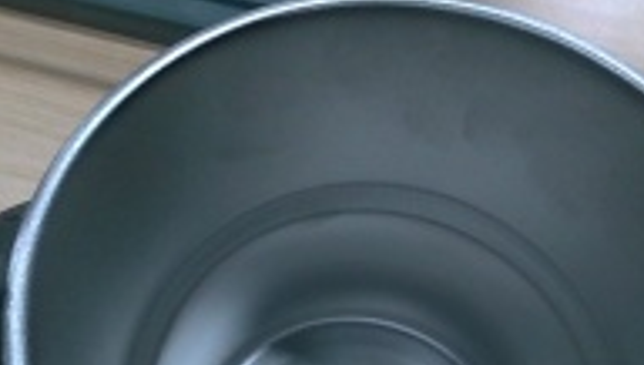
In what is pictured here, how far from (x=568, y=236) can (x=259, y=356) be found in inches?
2.08

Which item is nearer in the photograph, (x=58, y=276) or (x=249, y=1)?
(x=58, y=276)

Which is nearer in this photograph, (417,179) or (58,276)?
(58,276)

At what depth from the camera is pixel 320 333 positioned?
12.0 cm

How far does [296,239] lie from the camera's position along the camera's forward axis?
106 mm

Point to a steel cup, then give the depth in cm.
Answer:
[404, 299], 11.6 cm

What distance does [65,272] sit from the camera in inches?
2.98

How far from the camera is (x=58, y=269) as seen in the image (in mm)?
74

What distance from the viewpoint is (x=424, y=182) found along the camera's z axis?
0.099m

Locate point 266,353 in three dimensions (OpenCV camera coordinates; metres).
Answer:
(-0.009, 0.028, 0.119)

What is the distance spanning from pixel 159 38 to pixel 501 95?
0.177 m

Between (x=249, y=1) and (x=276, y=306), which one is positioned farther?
(x=249, y=1)

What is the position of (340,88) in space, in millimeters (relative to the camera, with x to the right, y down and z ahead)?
(2, -12, 92)

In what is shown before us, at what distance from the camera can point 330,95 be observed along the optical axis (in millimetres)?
93

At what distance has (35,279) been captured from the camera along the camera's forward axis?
0.070 meters

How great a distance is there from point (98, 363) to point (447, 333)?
0.184 ft

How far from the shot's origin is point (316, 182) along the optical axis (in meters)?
0.099

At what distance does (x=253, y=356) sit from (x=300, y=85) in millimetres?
49
